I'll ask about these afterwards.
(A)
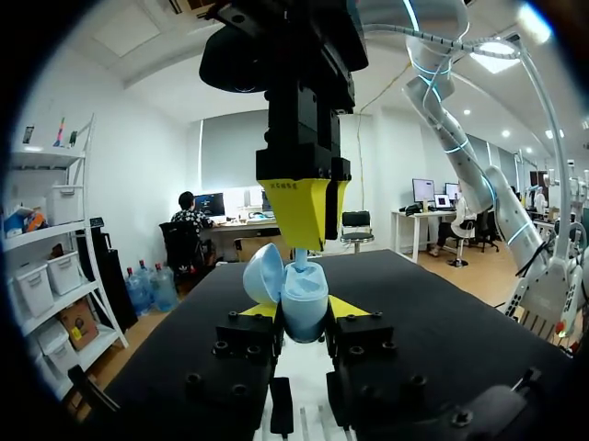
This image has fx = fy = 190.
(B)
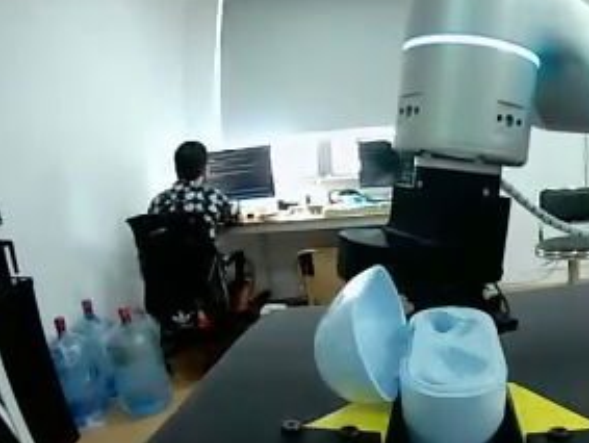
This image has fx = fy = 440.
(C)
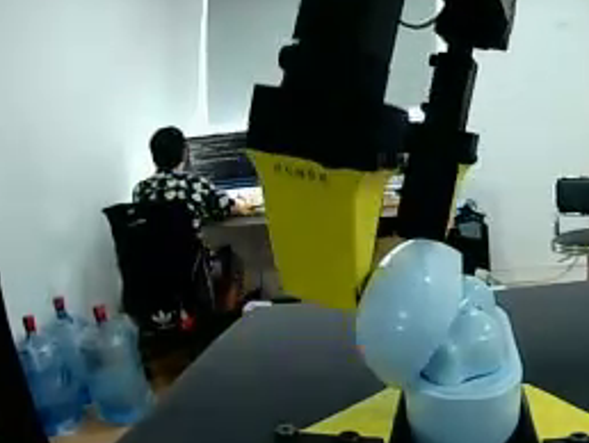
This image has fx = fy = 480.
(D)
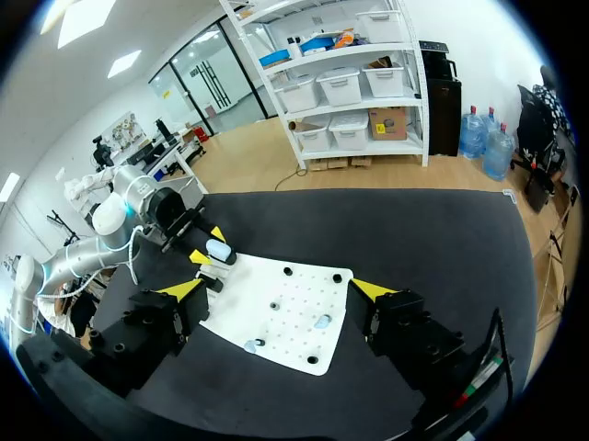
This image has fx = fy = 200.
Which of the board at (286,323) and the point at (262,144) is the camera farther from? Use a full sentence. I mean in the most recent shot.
Measured from the camera, the farther of the board at (286,323) and the point at (262,144) is the point at (262,144).

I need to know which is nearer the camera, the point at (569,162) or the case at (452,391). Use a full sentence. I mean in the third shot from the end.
Of the point at (569,162) and the case at (452,391), nearest the camera position is the case at (452,391).

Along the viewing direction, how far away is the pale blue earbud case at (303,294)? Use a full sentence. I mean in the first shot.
The camera is separated from the pale blue earbud case at (303,294) by 10 cm.

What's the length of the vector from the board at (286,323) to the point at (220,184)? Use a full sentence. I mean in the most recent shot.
Going straight from the board at (286,323) to the point at (220,184) covers 226 cm.

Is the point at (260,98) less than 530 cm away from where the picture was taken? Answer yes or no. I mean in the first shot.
yes

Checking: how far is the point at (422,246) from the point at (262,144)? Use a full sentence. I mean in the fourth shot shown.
The point at (262,144) lies at a distance from the point at (422,246) of about 266 cm.

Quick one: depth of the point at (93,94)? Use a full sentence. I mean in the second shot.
The distance from the camera to the point at (93,94) comes out to 231 cm.

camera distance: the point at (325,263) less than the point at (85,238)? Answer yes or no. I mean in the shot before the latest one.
yes

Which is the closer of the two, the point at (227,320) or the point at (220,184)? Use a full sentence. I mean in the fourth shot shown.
Measured from the camera, the closer of the point at (227,320) and the point at (220,184) is the point at (227,320).

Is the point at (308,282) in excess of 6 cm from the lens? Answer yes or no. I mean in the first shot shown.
yes

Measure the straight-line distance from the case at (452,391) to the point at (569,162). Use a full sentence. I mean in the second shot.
As the crow flies, the case at (452,391) to the point at (569,162) is 295 cm.

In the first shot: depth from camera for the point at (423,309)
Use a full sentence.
The depth of the point at (423,309) is 30 cm.

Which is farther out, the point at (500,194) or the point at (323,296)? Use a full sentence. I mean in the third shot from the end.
Of the point at (500,194) and the point at (323,296), the one with the larger depth is the point at (323,296).

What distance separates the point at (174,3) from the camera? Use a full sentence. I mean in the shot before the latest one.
The point at (174,3) lies at roughly 315 cm from the camera.

